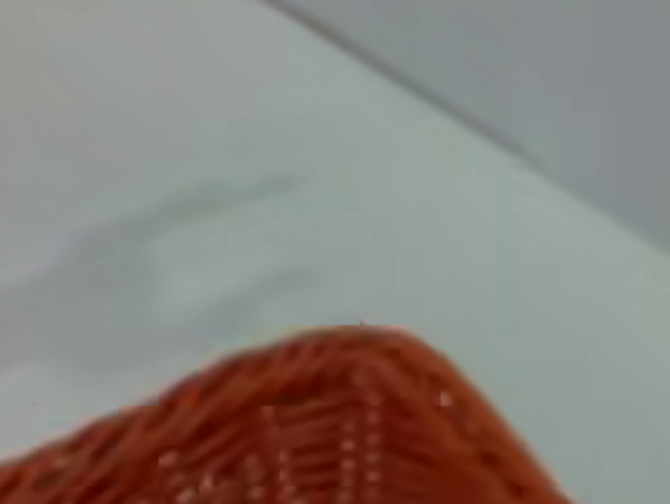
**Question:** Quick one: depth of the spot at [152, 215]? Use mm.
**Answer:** Around 624 millimetres.

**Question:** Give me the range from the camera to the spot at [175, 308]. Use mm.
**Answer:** Around 565 millimetres.

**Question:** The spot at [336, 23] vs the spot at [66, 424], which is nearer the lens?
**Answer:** The spot at [66, 424].

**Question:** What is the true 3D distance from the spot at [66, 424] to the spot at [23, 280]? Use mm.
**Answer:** Around 98 millimetres.

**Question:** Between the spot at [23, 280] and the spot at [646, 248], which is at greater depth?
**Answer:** The spot at [23, 280].

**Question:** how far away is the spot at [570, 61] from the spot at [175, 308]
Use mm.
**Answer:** Around 170 millimetres.

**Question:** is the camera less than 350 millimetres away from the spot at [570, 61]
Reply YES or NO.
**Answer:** NO.

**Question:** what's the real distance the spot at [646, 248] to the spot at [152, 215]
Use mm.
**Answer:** Around 210 millimetres.

